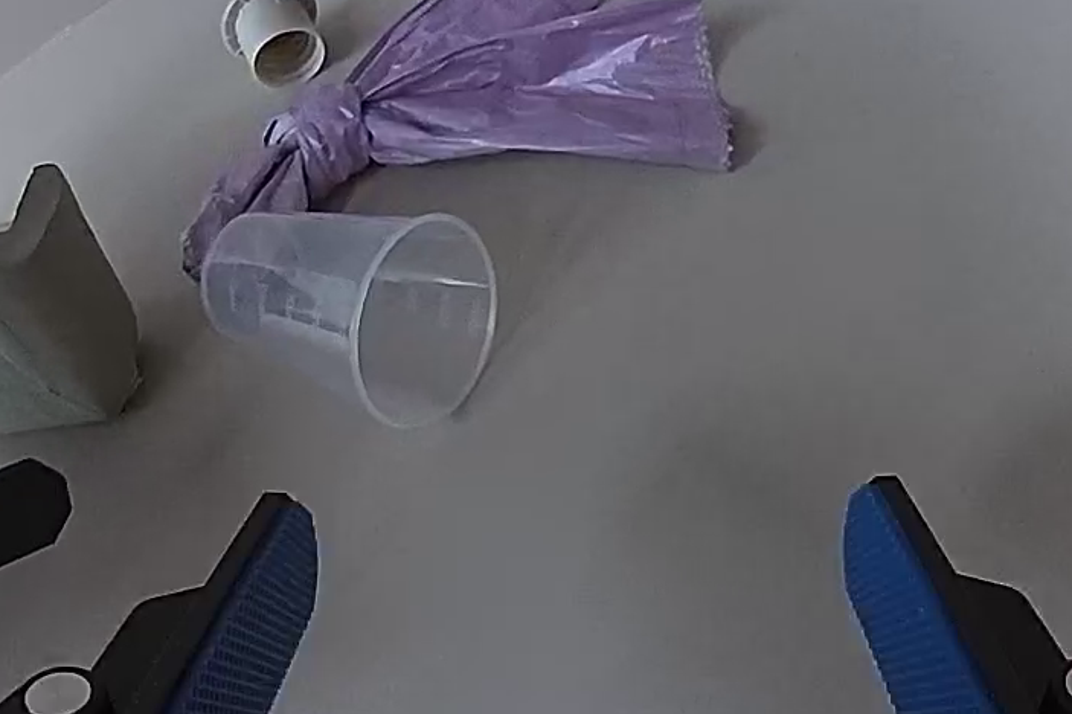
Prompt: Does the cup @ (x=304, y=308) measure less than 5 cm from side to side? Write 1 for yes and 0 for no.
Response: 1

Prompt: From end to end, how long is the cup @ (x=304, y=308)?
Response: 6.3 cm

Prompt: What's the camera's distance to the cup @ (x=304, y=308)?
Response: 17.3 cm

